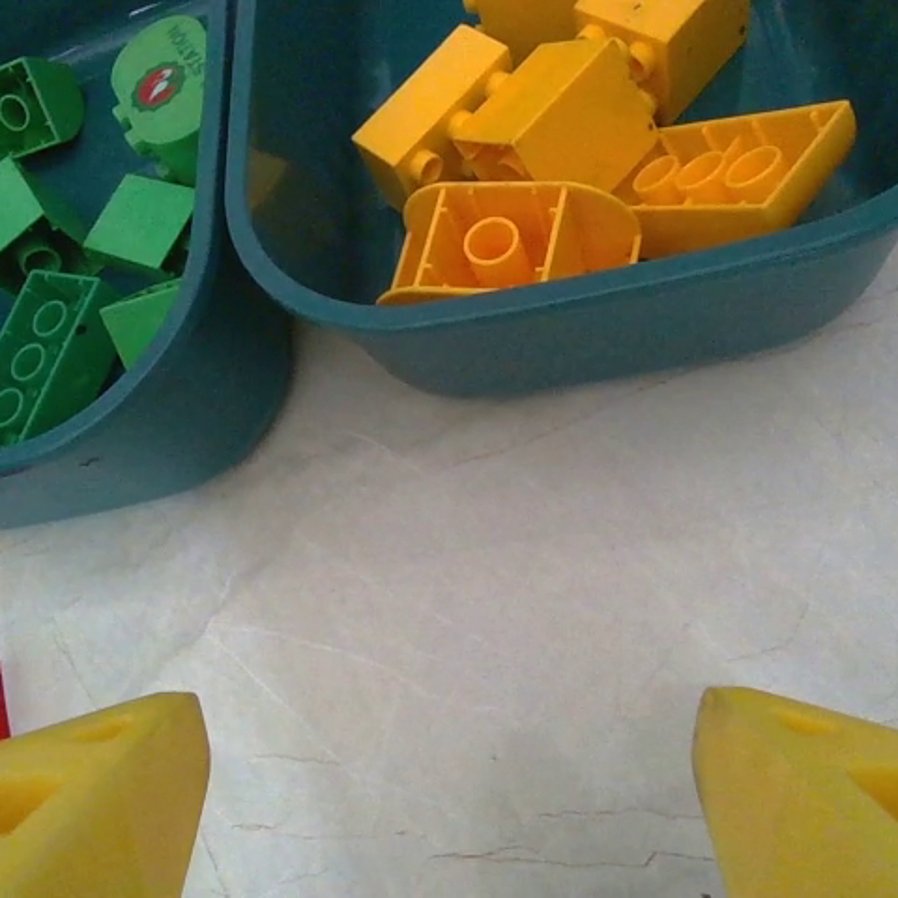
Which is horizontally closer to the right edge of the image, the green lego at column 27, row 103 or the yellow brick at column 405, row 148? -> the yellow brick
Which way should a wrist camera swing, right or left, to re-center its view from the yellow brick at column 405, row 148 to the green lego at column 27, row 103? -> left
